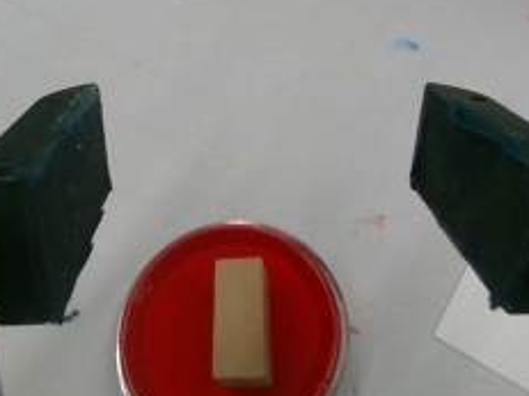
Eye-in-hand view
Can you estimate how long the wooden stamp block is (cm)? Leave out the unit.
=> 3.6
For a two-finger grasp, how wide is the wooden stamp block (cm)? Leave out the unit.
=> 1.6
